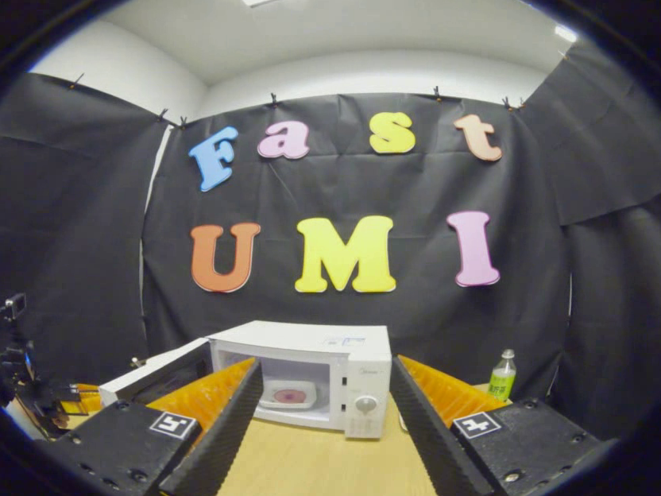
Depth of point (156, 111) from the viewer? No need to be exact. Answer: 38 in.
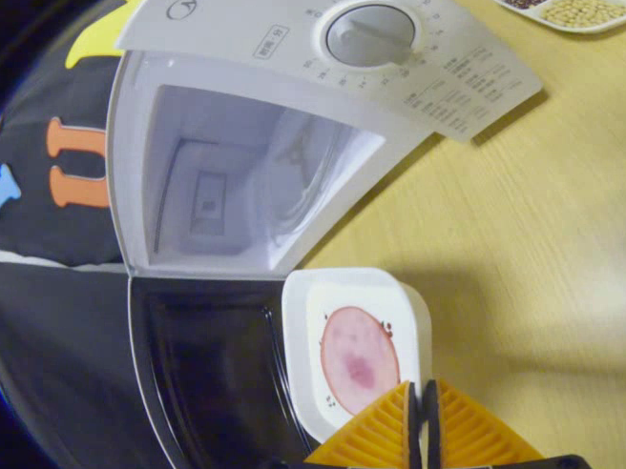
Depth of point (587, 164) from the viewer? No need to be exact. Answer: 5 in.
